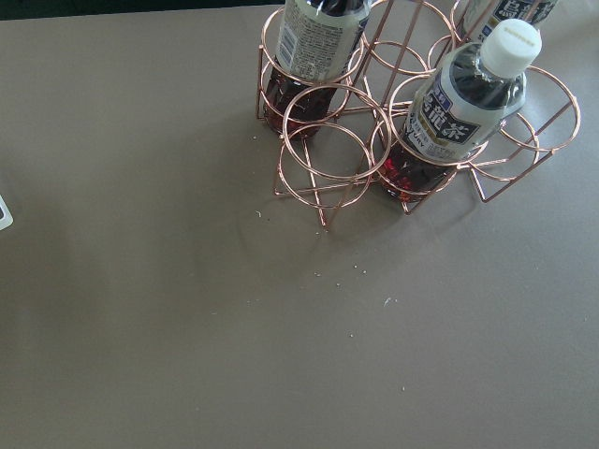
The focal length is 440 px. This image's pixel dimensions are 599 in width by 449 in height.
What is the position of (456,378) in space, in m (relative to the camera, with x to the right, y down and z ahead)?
(0.144, 0.140, 0.402)

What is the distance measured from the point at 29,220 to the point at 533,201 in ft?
1.680

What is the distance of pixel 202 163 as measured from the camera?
17.43 inches

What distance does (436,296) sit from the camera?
1.397 feet

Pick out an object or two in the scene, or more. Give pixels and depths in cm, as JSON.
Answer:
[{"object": "white-capped bottle", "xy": [463, 104], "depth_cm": 28.7}]

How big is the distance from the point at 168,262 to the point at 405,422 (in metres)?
0.257

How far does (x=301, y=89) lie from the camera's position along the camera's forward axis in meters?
0.373

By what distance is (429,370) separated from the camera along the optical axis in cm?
40.1

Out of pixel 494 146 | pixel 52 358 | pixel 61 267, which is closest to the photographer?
pixel 52 358

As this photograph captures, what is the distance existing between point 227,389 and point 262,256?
122 mm

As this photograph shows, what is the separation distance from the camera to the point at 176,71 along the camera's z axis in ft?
1.555

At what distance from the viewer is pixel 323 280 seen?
1.371 feet

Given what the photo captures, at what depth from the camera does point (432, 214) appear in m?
0.456

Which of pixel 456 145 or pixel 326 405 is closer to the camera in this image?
pixel 456 145

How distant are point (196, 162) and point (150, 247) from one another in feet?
0.321

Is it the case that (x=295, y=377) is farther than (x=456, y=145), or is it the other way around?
(x=295, y=377)

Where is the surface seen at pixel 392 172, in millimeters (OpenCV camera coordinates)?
(85, -50, 401)

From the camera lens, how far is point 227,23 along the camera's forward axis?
50.4 centimetres
